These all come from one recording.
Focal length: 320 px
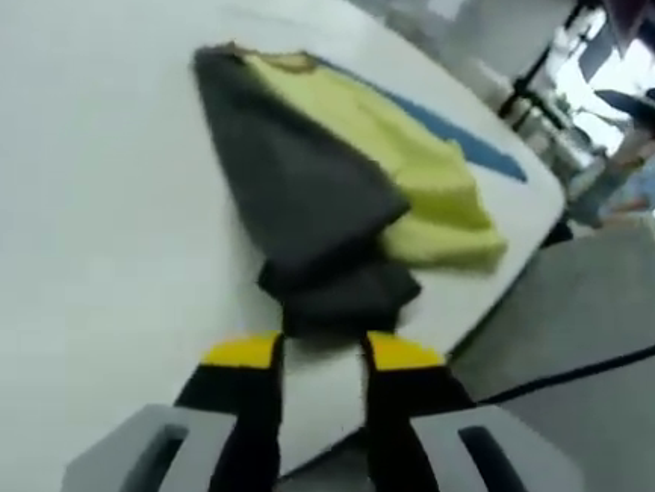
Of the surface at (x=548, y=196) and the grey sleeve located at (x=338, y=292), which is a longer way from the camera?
surface at (x=548, y=196)
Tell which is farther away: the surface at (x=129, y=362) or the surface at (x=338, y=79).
surface at (x=338, y=79)
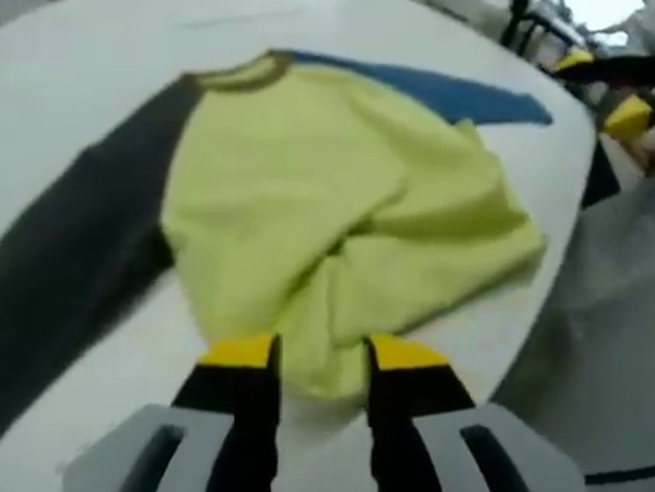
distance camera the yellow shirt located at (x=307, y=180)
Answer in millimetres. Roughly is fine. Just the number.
233
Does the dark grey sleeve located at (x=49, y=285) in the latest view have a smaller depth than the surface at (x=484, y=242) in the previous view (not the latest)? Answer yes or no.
Yes.
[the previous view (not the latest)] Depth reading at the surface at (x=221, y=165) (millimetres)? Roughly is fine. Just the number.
212
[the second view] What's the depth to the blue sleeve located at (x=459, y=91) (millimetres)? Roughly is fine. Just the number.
390
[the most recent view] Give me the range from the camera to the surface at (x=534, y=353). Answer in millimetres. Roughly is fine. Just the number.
230
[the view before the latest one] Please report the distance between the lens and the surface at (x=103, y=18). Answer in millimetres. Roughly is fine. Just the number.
259
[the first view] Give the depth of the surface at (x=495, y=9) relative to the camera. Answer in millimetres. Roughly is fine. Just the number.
3380
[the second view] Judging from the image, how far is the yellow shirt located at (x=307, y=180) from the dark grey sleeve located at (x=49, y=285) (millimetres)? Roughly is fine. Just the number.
201
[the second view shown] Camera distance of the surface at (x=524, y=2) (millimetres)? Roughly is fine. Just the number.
640
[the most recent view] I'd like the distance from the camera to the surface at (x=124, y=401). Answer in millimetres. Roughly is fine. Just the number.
132
